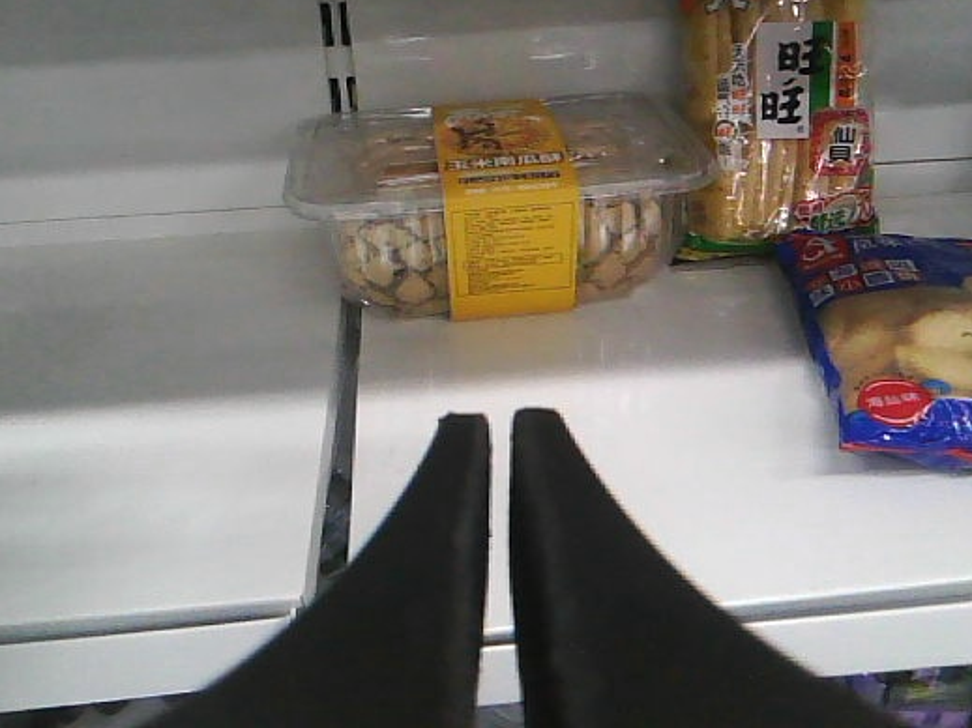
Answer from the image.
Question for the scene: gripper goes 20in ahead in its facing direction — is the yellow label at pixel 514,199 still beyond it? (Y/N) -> N.
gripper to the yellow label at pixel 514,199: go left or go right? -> Right.
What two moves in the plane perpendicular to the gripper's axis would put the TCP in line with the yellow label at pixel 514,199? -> 0.6in right; 3.2in down.
